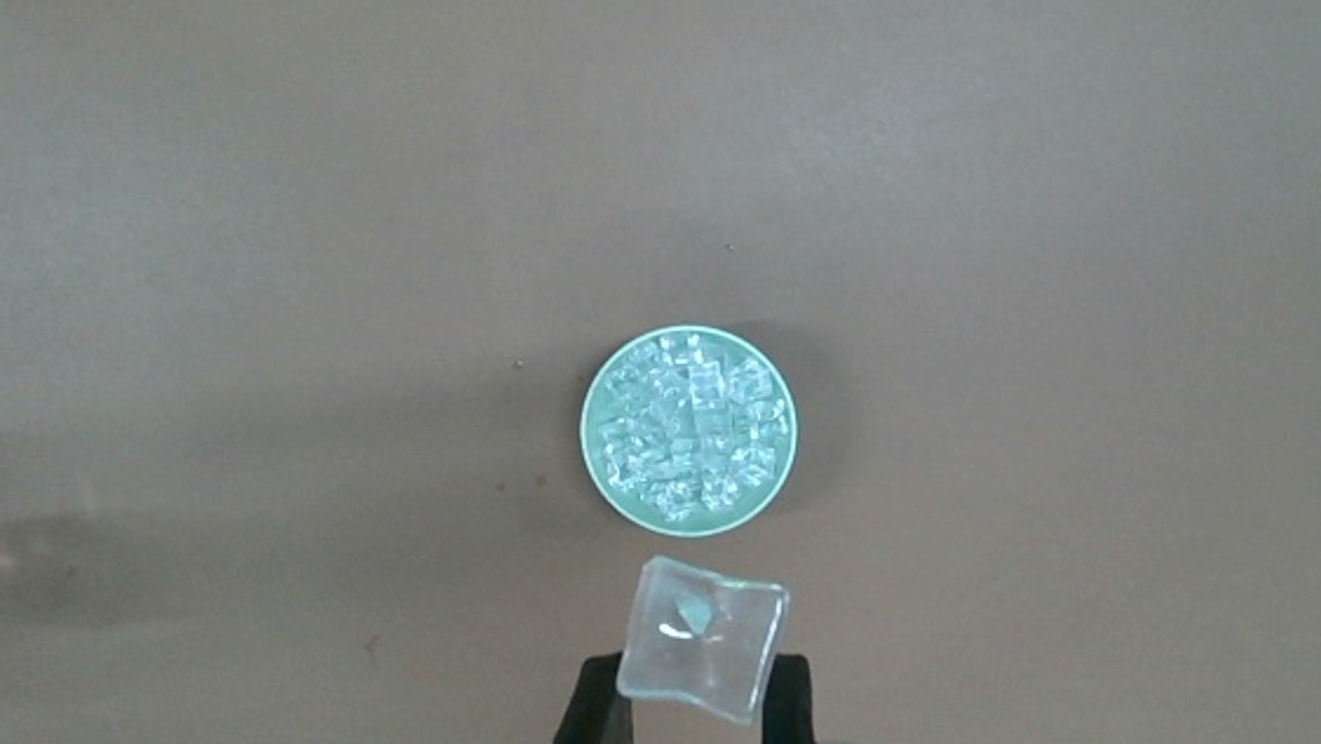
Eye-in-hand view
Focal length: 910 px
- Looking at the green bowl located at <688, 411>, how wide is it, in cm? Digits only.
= 13.5
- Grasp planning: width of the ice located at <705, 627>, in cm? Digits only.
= 2.7
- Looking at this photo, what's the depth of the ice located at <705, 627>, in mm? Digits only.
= 167
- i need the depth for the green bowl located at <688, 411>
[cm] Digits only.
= 58.0
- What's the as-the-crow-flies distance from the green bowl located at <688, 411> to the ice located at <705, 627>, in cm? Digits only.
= 41.5
